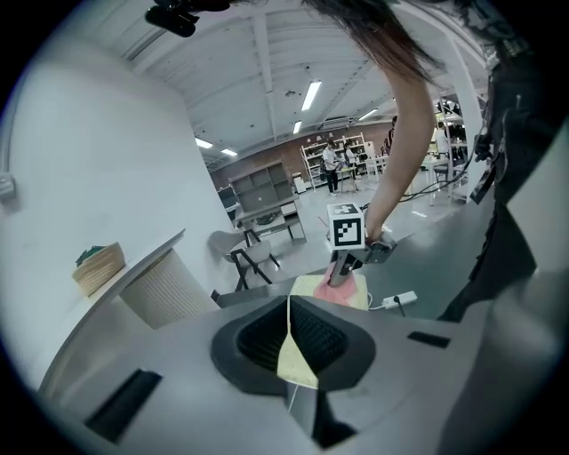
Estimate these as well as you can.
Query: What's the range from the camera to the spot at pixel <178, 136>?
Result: roughly 1.13m
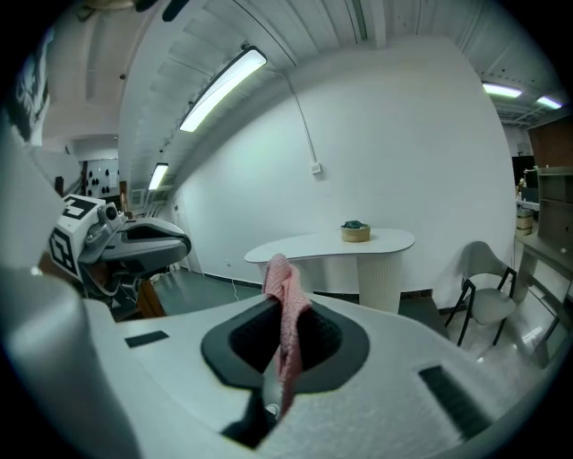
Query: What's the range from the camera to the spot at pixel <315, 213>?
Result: roughly 1.25m
